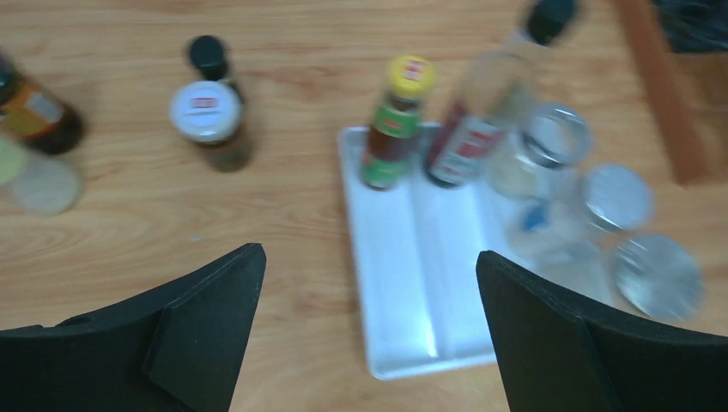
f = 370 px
**Tell me whether the jaws would still fall short of the white tray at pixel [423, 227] once pushed 5 inches along their axis.**
Yes.

**What advance is still needed to bring the fingertips level with the dark orange-labelled bottle at pixel [41, 119]?**
Around 8.7 inches to go.

**How far must I translate sideways so my jaws align with the white tray?**
It's 2.4 inches to the right.

**Euclidean distance, fingertips → the shaker jar at pixel [552, 143]?**
The gap is 11.6 inches.

**Say whether the white-lidded jar at pixel [205, 107] is less than 6 inches from the pincer tips.**
No.

**Where is the dark orange-labelled bottle at pixel [41, 119] left-right relative to the gripper fingers, and how far?**
Around 13.3 inches to the left.

